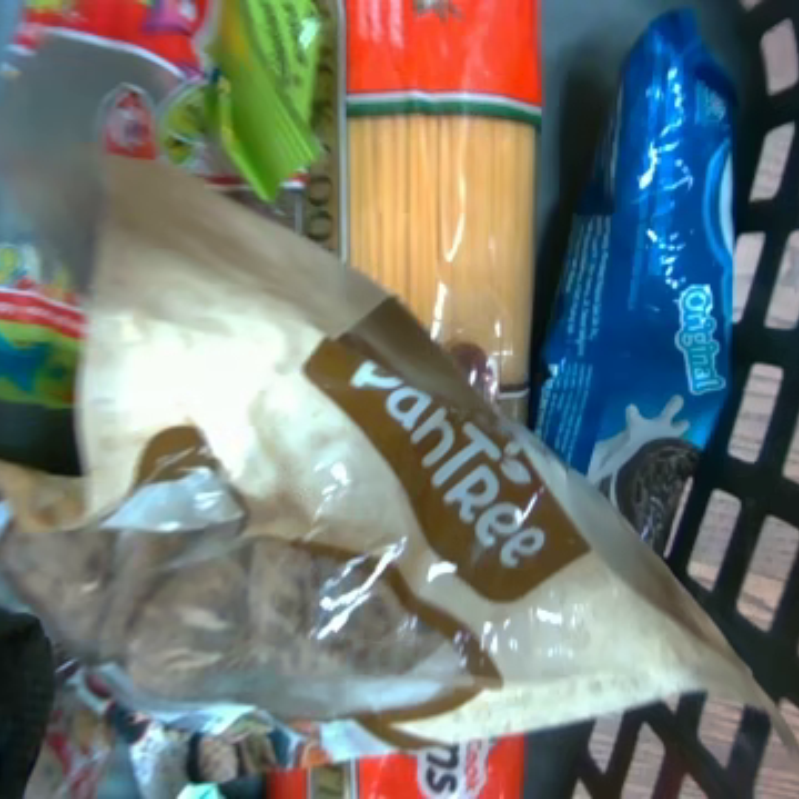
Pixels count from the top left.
<question>distance left right from fingers to the blue packet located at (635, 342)? (in centimeters)</question>
<answer>6.1 cm to the right</answer>
